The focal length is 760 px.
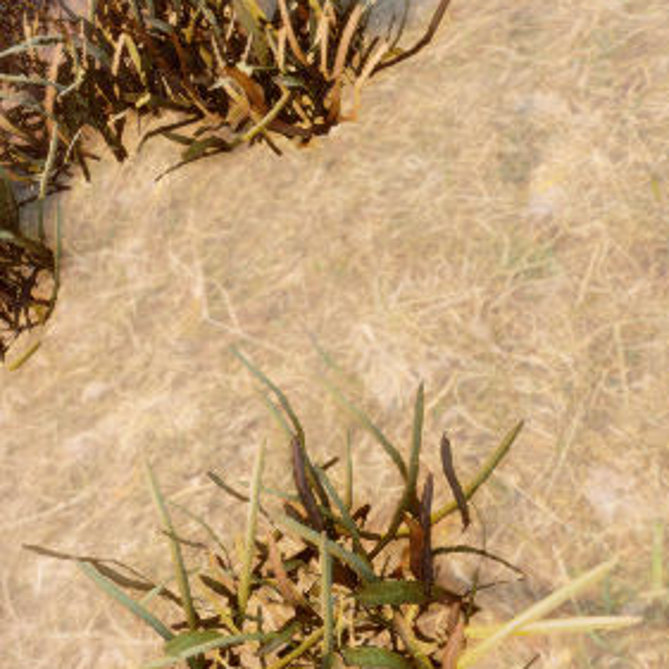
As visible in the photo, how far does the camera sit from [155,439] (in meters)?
4.79

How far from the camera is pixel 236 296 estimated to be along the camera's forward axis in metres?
5.30

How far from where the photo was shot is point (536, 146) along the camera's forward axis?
5232mm

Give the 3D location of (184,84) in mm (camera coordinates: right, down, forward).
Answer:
(-1225, -1931, 6391)

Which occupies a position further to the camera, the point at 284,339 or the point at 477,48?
the point at 477,48

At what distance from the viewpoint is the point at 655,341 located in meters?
4.22

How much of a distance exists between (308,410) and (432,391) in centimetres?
74

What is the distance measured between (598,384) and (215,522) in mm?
2211

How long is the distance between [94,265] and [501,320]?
3.17 m

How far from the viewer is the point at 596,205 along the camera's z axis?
483 cm

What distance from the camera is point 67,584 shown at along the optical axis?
4.29m

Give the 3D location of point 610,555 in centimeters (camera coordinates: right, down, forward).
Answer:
(128, 105, 360)

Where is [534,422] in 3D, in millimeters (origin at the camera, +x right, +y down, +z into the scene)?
(1035, 491, 4133)

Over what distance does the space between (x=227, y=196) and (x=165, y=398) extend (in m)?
1.73

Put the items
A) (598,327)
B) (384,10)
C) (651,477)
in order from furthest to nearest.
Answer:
1. (384,10)
2. (598,327)
3. (651,477)

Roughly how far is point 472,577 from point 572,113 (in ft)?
10.1

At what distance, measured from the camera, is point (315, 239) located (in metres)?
5.38

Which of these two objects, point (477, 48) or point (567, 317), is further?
point (477, 48)

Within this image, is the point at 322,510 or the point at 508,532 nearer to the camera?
the point at 322,510

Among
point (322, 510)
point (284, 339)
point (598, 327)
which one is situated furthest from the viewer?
point (284, 339)

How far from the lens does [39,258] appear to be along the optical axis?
5.65m

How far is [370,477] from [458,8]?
148 inches

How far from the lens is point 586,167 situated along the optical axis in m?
5.01
